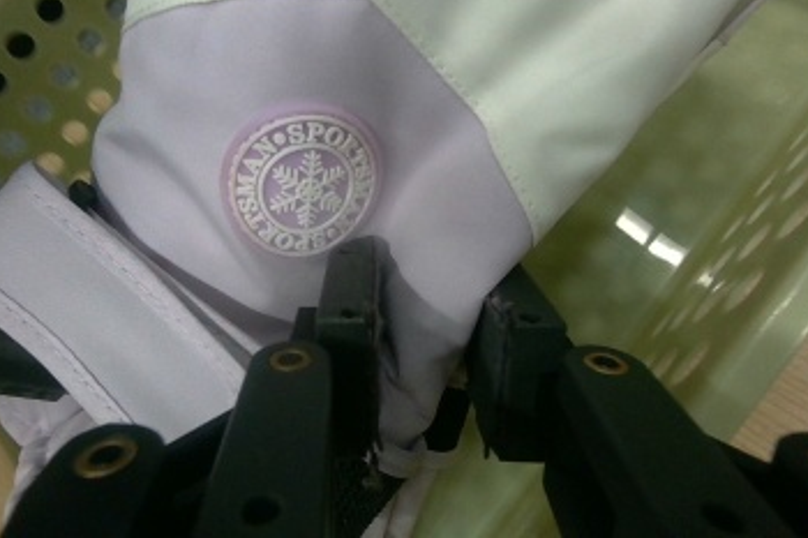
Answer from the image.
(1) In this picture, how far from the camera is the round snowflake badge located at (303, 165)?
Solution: 8.9 cm
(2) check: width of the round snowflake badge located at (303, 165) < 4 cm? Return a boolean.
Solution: true
